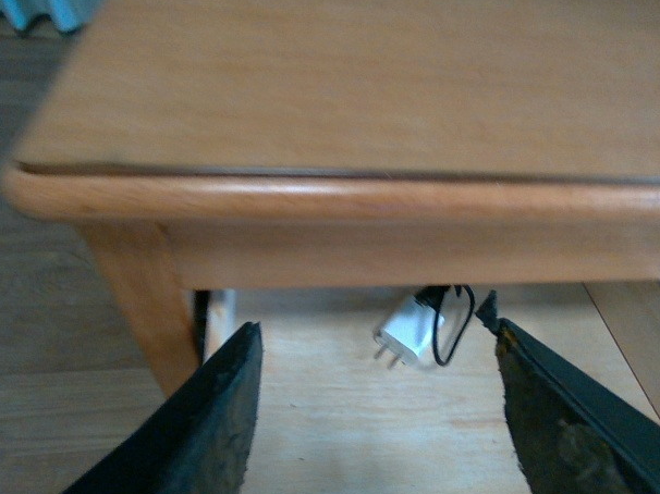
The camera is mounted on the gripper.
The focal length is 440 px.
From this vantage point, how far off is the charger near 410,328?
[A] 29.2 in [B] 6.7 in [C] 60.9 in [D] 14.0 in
D
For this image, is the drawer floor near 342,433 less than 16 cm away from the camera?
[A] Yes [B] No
B
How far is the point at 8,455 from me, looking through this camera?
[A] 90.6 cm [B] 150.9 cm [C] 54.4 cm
C
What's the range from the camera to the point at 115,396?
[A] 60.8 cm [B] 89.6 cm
A
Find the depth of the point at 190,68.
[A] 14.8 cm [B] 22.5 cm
B
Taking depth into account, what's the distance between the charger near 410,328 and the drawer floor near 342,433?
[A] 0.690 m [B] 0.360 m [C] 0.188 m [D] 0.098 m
D
